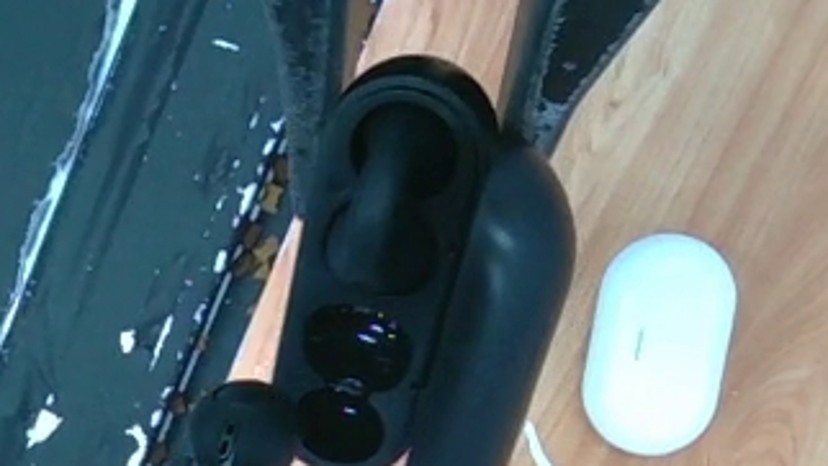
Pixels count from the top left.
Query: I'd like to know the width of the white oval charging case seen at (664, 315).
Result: 40 millimetres
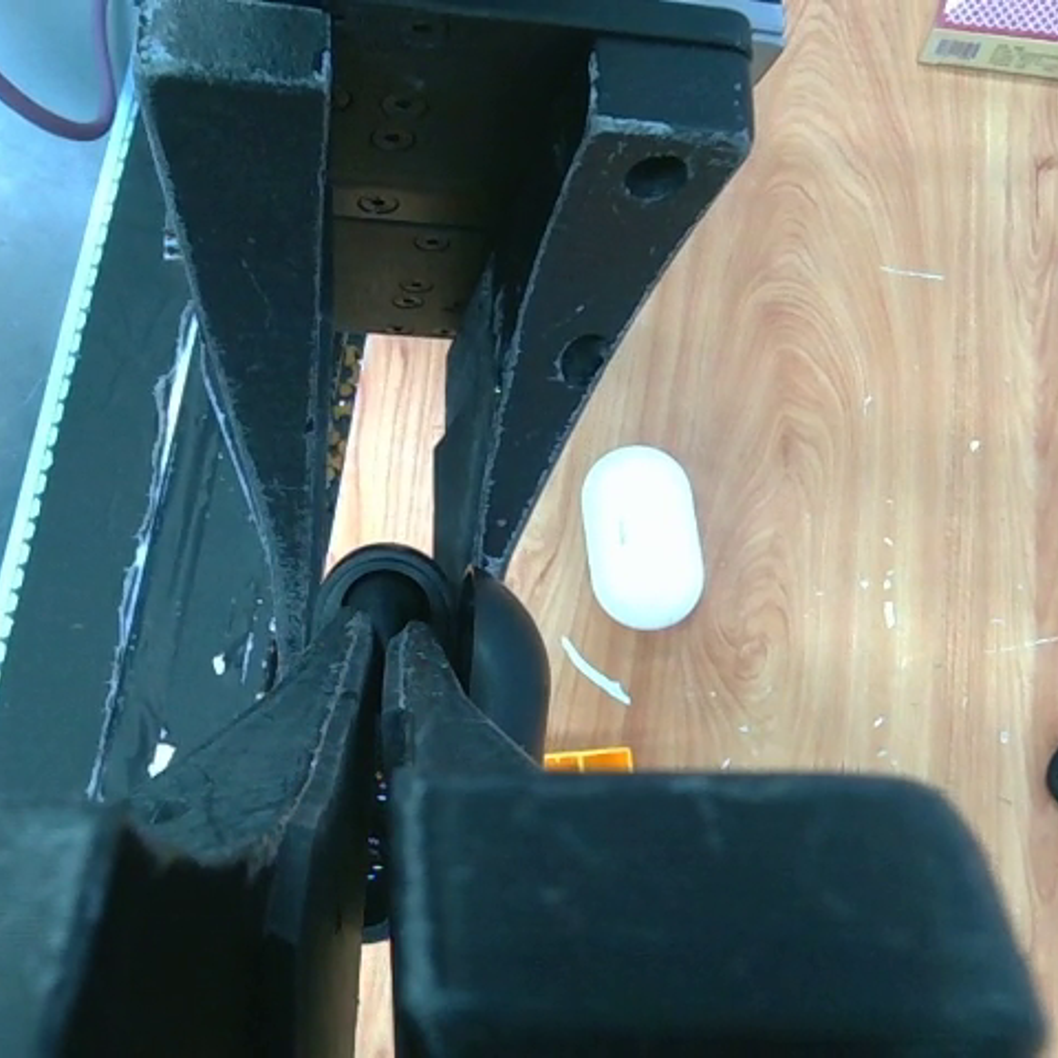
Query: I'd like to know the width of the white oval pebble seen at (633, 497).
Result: 39 millimetres
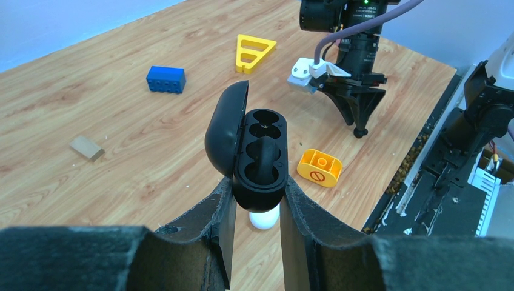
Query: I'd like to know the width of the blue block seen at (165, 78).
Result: 48 millimetres
